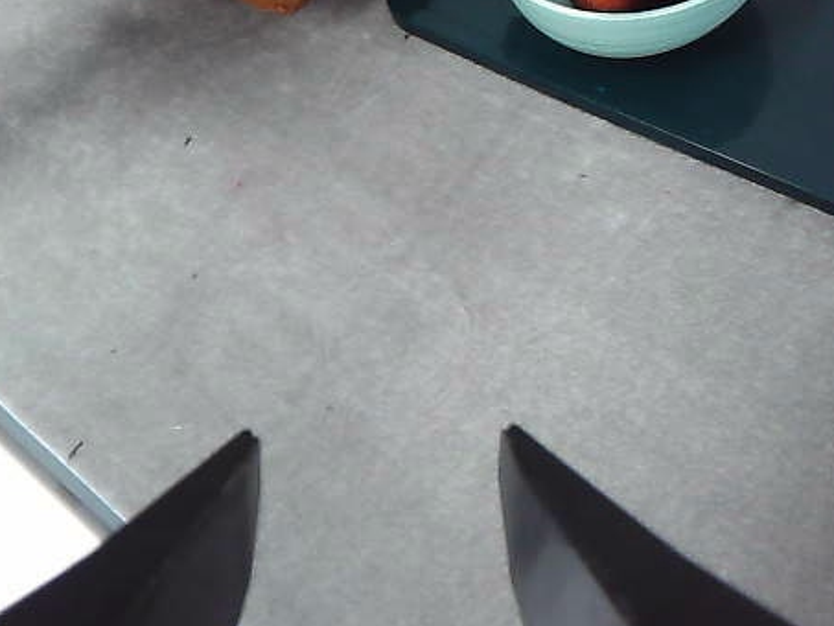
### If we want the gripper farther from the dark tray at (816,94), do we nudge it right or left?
Left

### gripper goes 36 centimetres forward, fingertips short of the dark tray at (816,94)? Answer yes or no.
No

